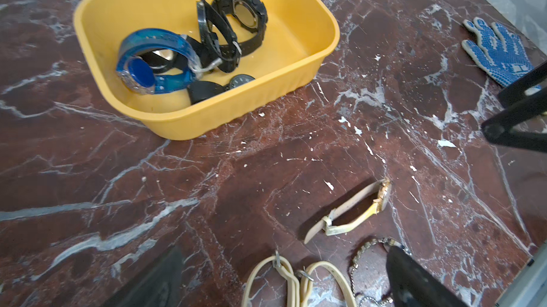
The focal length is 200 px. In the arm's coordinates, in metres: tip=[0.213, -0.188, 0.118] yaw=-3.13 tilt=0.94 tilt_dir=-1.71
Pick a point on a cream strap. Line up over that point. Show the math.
Cream strap: pixel (306, 287)
Where the gripper would land: (263, 254)
Error right in the picture ≈ 0.036 m
Error up in the picture ≈ -0.024 m
Picture right, in the arm's axes = (cos(yaw), sin(yaw)) = (cos(-3.13), sin(-3.13)) = (-1.000, -0.012)
Picture up, in the arm's axes = (-sin(yaw), cos(yaw)) = (0.012, -1.000)
Move = error right × picture right + error up × picture up = 0.036 × (-1.000, -0.012) + (-0.024) × (0.012, -1.000) = (-0.036, 0.024) m
New position = tip + move = (0.213, -0.188) + (-0.036, 0.024) = (0.177, -0.164) m
Distance to move = √((-0.036)² + 0.024²) = 0.043 m
Lined up before moving (within 0.02 m)? 0.043 ≥ 0.02, so no
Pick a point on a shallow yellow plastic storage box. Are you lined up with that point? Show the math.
Shallow yellow plastic storage box: pixel (152, 1)
Where the gripper would land: (263, 254)
Error right in the picture ≈ -0.139 m
Error up in the picture ≈ 0.238 m
Picture right, in the arm's axes = (cos(yaw), sin(yaw)) = (cos(-3.13), sin(-3.13)) = (-1.000, -0.012)
Picture up, in the arm's axes = (-sin(yaw), cos(yaw)) = (0.012, -1.000)
Move = error right × picture right + error up × picture up = -0.139 × (-1.000, -0.012) + 0.238 × (0.012, -1.000) = (0.142, -0.236) m
New position = tip + move = (0.213, -0.188) + (0.142, -0.236) = (0.355, -0.424) m
Distance to move = √(0.142² + (-0.236)²) = 0.275 m
Lined up (within 0.02 m)? 0.275 ≥ 0.02, so no
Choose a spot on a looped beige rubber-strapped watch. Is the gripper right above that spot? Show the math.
Looped beige rubber-strapped watch: pixel (380, 186)
Where the gripper would land: (263, 254)
Error right in the picture ≈ 0.124 m
Error up in the picture ≈ 0.061 m
Picture right, in the arm's axes = (cos(yaw), sin(yaw)) = (cos(-3.13), sin(-3.13)) = (-1.000, -0.012)
Picture up, in the arm's axes = (-sin(yaw), cos(yaw)) = (0.012, -1.000)
Move = error right × picture right + error up × picture up = 0.124 × (-1.000, -0.012) + 0.061 × (0.012, -1.000) = (-0.123, -0.062) m
New position = tip + move = (0.213, -0.188) + (-0.123, -0.062) = (0.090, -0.250) m
Distance to move = √((-0.123)² + (-0.062)²) = 0.138 m
Lined up (within 0.02 m)? 0.138 ≥ 0.02, so no
